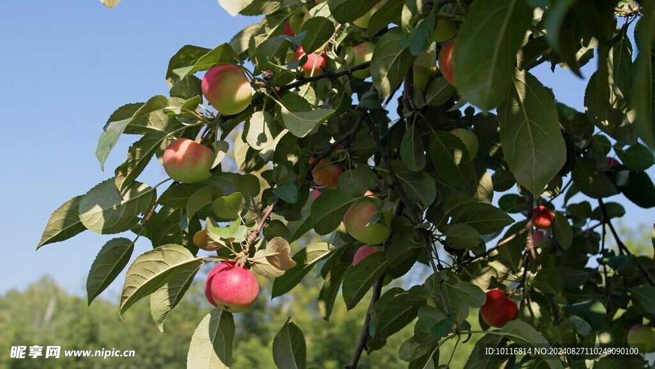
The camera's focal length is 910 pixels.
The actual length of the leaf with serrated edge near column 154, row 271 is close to 8.2 cm.
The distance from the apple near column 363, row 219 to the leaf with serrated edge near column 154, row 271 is 23.1 cm.
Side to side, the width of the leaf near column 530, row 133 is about 5.5 cm.
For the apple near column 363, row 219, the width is 5.4 cm.
